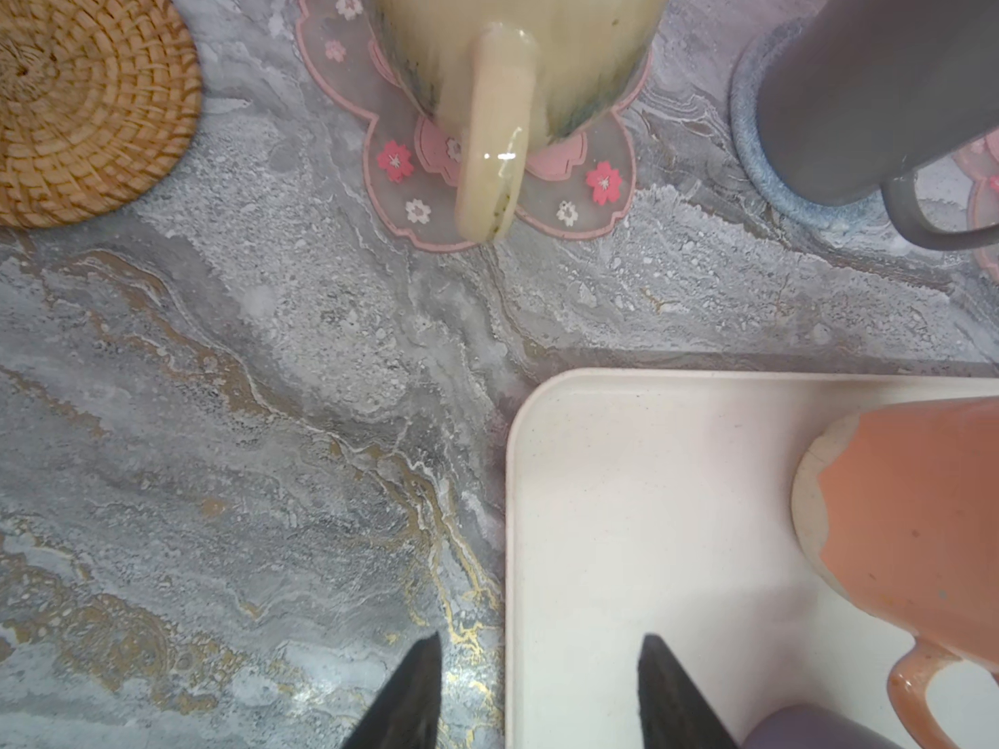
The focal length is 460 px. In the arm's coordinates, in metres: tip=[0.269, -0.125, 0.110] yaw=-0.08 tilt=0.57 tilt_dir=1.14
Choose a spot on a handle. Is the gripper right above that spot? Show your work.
Handle: pixel (900, 199)
Going straight down, the gripper lands at: (483, 546)
Error right in the image ≈ 0.175 m
Error up in the image ≈ 0.138 m
Image right, in the arm's axes = (cos(yaw), sin(yaw)) = (cos(-0.08), sin(-0.08)) = (0.997, -0.080)
Image up, in the arm's axes = (-sin(yaw), cos(yaw)) = (0.080, 0.997)
Move = error right × image right + error up × image up = 0.175 × (0.997, -0.080) + 0.138 × (0.080, 0.997) = (0.186, 0.124) m
Target = tip + move = (0.269, -0.125) + (0.186, 0.124) = (0.455, -0.001) m
Length of the move = √(0.186² + 0.124²) = 0.224 m
Lined up (within 0.02 m)? 0.224 ≥ 0.02, so no
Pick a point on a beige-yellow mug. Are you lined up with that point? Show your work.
Beige-yellow mug: pixel (512, 72)
Going straight down, the gripper lands at: (483, 546)
Error right in the image ≈ -0.002 m
Error up in the image ≈ 0.134 m
Image right, in the arm's axes = (cos(yaw), sin(yaw)) = (cos(-0.08), sin(-0.08)) = (0.997, -0.080)
Image up, in the arm's axes = (-sin(yaw), cos(yaw)) = (0.080, 0.997)
Move = error right × image right + error up × image up = -0.002 × (0.997, -0.080) + 0.134 × (0.080, 0.997) = (0.009, 0.134) m
Target = tip + move = (0.269, -0.125) + (0.009, 0.134) = (0.278, 0.009) m
Length of the move = √(0.009² + 0.134²) = 0.134 m
Lined up (within 0.02 m)? 0.134 ≥ 0.02, so no
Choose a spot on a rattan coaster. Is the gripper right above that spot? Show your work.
Rattan coaster: pixel (45, 94)
Going straight down, the gripper lands at: (483, 546)
Error right in the image ≈ -0.159 m
Error up in the image ≈ 0.159 m
Image right, in the arm's axes = (cos(yaw), sin(yaw)) = (cos(-0.08), sin(-0.08)) = (0.997, -0.080)
Image up, in the arm's axes = (-sin(yaw), cos(yaw)) = (0.080, 0.997)
Move = error right × image right + error up × image up = -0.159 × (0.997, -0.080) + 0.159 × (0.080, 0.997) = (-0.146, 0.171) m
Target = tip + move = (0.269, -0.125) + (-0.146, 0.171) = (0.123, 0.046) m
Length of the move = √((-0.146)² + 0.171²) = 0.225 m
Lined up (within 0.02 m)? 0.225 ≥ 0.02, so no
